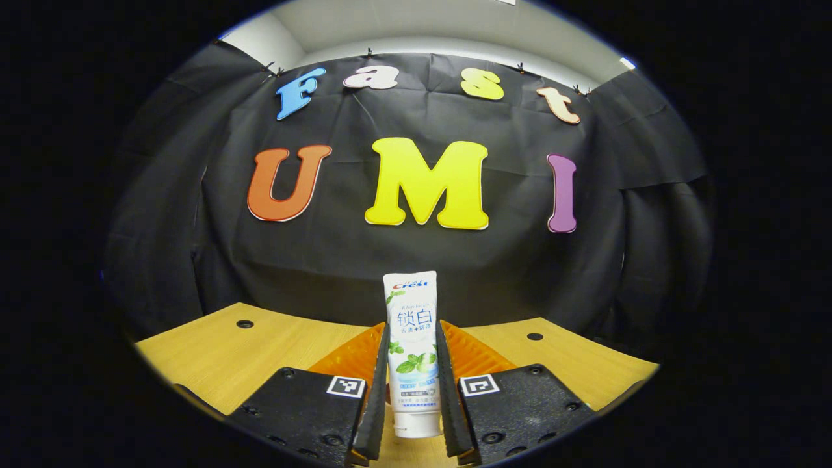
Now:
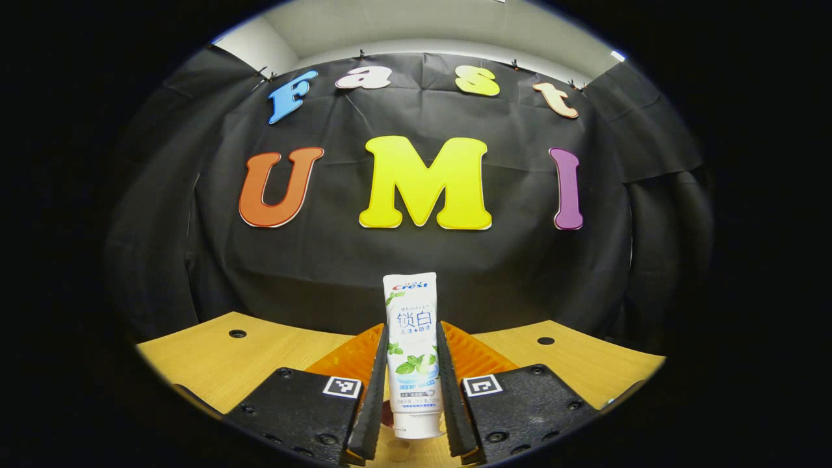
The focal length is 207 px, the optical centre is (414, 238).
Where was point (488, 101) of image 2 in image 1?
[492, 105]
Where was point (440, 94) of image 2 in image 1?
[445, 97]
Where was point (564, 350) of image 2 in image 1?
[553, 347]
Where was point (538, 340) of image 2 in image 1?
[528, 336]
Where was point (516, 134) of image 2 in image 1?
[517, 139]
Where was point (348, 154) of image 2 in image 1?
[355, 153]
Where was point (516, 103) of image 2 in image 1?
[519, 108]
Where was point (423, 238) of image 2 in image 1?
[424, 236]
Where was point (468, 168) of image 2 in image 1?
[469, 171]
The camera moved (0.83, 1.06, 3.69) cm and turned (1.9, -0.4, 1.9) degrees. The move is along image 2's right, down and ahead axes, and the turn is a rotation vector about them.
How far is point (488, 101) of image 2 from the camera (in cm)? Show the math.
In image 1: (492, 105)
Lens distortion: too large to triangulate
Depth by eye ≈ 53.5 cm
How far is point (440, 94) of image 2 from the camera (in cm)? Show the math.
In image 1: (445, 97)
Lens distortion: too large to triangulate
Depth by eye ≈ 53.2 cm
